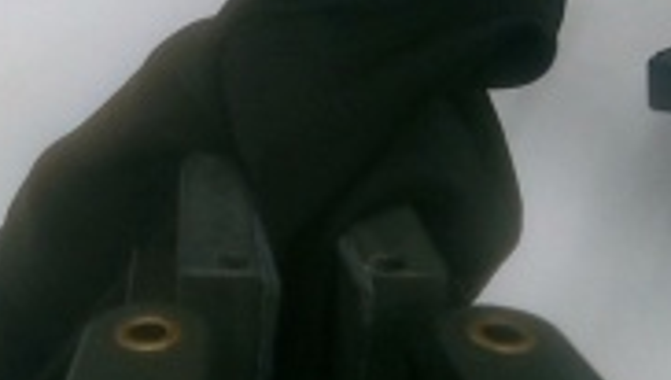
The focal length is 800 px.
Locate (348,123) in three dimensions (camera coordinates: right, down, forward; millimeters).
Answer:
(1, -8, 95)

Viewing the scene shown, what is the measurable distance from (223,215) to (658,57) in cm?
19.9

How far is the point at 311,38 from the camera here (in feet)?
0.334

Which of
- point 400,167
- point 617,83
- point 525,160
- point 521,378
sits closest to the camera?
point 521,378

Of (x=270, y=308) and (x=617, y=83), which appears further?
(x=617, y=83)

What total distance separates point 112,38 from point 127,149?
252 millimetres

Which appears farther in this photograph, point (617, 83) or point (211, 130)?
point (617, 83)

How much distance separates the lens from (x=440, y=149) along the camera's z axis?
0.098m

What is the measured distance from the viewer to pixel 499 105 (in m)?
0.388

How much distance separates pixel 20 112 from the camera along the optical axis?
1.021 feet

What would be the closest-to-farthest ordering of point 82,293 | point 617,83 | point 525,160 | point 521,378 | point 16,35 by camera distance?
point 521,378 < point 82,293 < point 16,35 < point 525,160 < point 617,83

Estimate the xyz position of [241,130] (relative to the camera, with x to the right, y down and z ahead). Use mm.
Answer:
(-12, -7, 97)

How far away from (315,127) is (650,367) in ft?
0.876

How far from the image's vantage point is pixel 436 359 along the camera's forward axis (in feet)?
0.244

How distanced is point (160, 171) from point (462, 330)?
0.054 metres

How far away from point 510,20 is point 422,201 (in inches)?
1.00

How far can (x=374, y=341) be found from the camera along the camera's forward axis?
0.081 meters

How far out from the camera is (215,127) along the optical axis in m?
0.105

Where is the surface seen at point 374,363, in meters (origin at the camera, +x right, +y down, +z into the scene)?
(0.003, 0.017, 0.081)

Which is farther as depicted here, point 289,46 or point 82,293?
point 82,293

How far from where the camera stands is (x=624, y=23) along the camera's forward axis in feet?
1.474

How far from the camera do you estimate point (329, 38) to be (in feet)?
0.332
